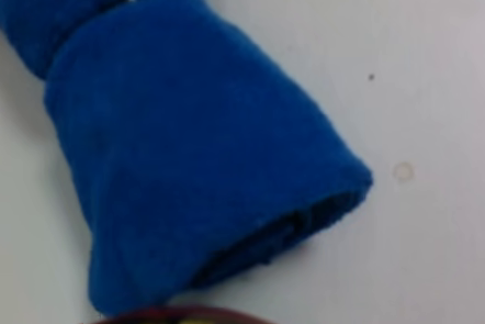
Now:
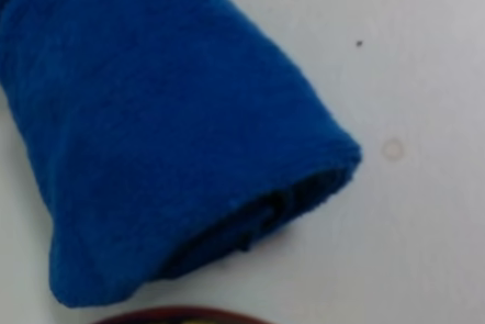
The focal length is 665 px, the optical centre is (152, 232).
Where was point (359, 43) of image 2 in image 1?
[371, 76]
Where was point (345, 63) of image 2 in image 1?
[359, 94]
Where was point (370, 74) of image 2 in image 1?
[381, 104]
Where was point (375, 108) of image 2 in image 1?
[386, 134]
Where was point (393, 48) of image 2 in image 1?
[402, 82]
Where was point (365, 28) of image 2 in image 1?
[377, 63]
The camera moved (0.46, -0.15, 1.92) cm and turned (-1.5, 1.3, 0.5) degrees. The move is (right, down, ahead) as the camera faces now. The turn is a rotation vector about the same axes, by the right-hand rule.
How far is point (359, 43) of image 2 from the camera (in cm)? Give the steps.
In image 1: (371, 76)
Lens distortion: small
With the camera's turn undone = (371, 76) rotated by (1.5, -1.3, -0.5) degrees = (354, 57)
Parallax in y = 57 - 43 = 14 px
Pixels from centre = 57 - 232 = -175 px
Depth = (focal length · move down - pixels from centre · move ahead) / parallax = (665 · (-0.15) - (-175) · 1.92) / 14 = (-99.75 - (-336)) / 14 = 236.25 / 14 = 16.9 cm
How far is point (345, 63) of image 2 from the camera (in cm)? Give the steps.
In image 1: (359, 94)
Lens distortion: small
With the camera's turn undone = (359, 94) rotated by (1.5, -1.3, -0.5) degrees = (342, 75)
Parallax in y = 75 - 63 = 12 px
Pixels from centre = 75 - 232 = -157 px
Depth = (focal length · move down - pixels from centre · move ahead) / parallax = (665 · (-0.15) - (-157) · 1.92) / 12 = (-99.75 - (-301.44)) / 12 = 201.69 / 12 = 16.8 cm
